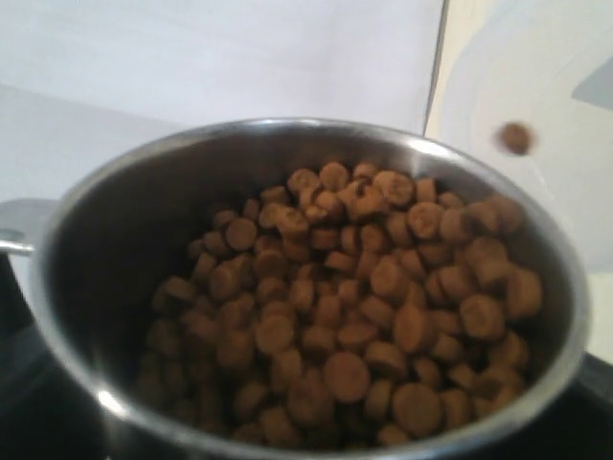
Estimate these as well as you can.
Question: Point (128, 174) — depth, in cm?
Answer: Around 10.1cm.

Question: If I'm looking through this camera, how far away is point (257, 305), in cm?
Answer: Approximately 9.7cm.

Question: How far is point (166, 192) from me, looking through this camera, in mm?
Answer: Close to 110mm.

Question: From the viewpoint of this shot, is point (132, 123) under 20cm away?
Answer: No.

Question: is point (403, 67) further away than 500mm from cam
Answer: No.

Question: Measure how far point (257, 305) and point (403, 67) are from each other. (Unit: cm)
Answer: About 32.1cm, straight-line.

